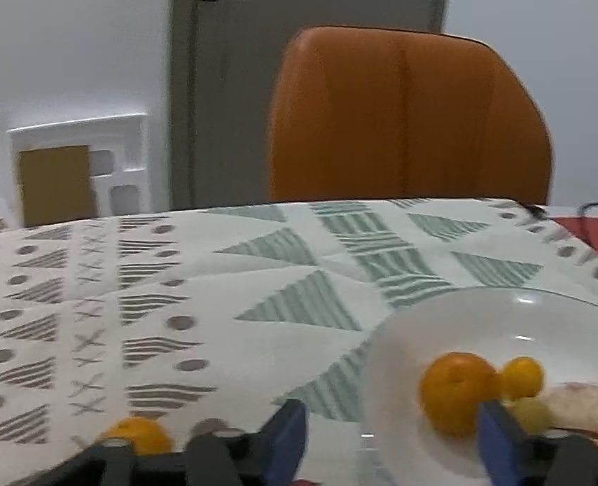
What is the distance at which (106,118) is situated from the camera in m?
1.521

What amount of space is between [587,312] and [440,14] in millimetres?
1594

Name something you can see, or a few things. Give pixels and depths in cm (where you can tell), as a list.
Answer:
- orange chair (406, 120): 77.8 cm
- small yellow fruit (522, 375): 25.5 cm
- greenish fruit (531, 414)

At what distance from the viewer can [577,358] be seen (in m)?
0.282

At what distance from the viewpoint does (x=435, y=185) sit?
2.638 feet

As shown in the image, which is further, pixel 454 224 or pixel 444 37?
pixel 444 37

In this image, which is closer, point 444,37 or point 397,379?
point 397,379

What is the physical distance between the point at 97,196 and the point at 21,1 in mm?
690

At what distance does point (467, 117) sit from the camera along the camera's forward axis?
0.784 meters

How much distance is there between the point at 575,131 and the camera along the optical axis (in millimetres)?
1090

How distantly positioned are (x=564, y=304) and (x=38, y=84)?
1.607 m

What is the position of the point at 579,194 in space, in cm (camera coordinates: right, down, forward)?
(65.6, -12.7, 110.3)

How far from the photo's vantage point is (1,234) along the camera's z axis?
43.8 cm

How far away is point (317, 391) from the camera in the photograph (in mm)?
275

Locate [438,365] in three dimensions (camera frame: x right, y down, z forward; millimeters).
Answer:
(68, 61, 245)

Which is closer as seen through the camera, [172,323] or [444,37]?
[172,323]

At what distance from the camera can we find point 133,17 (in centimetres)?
142.6

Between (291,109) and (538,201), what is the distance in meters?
0.435
